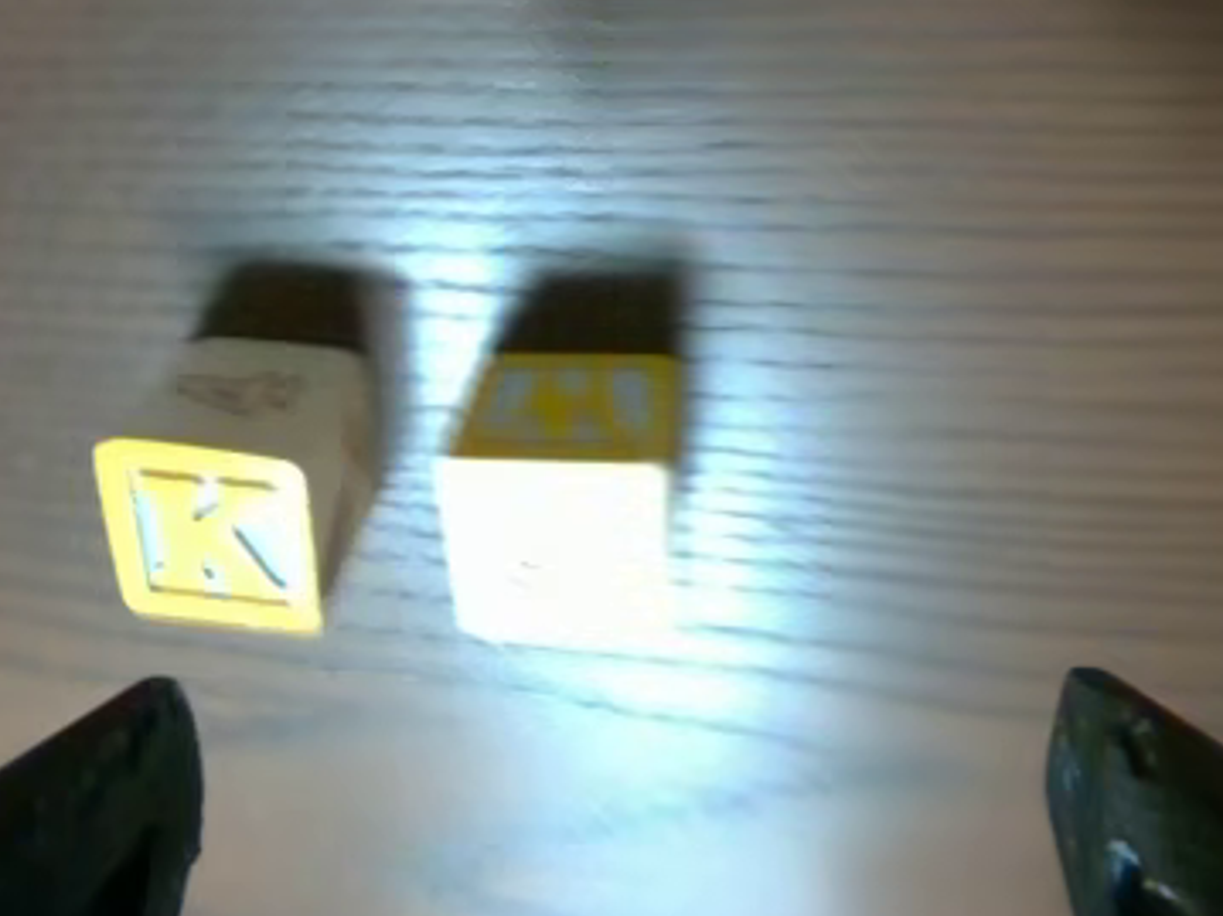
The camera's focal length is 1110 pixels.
<question>How wide does the plain whitish block at x=556, y=468 measure? In cm, please. Reply in plain English.</question>
<answer>Approximately 3.0 centimeters.</answer>
<question>Give me the depth of the plain whitish block at x=556, y=468. In cm, please. Reply in plain English.</question>
<answer>About 14.0 centimeters from the camera.</answer>
